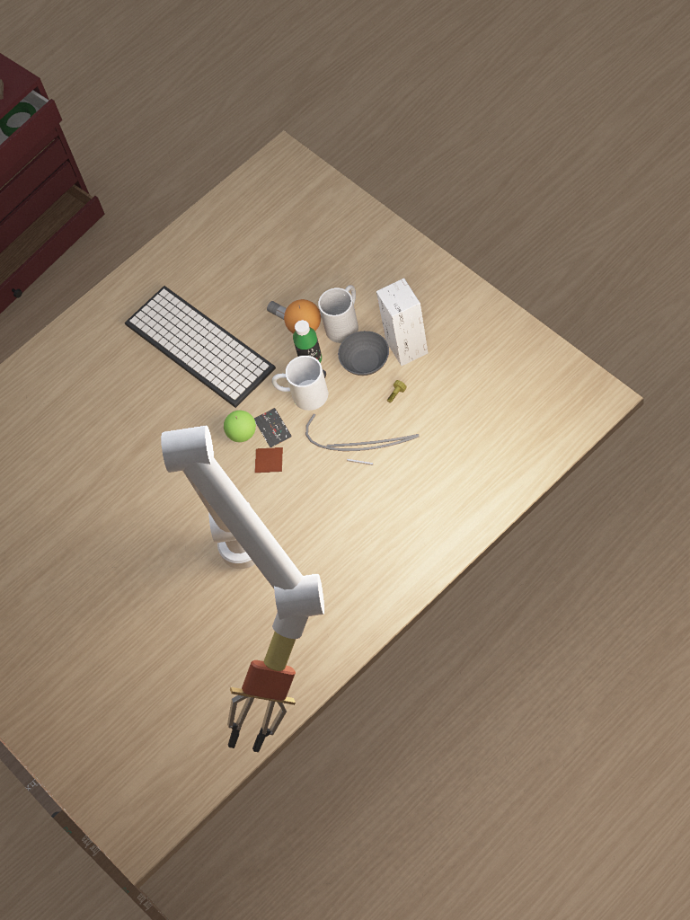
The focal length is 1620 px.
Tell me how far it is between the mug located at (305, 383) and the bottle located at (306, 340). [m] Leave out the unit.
0.11

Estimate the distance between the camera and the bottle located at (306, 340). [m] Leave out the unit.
3.50

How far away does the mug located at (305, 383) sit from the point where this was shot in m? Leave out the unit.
3.57

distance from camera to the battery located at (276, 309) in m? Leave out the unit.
3.65

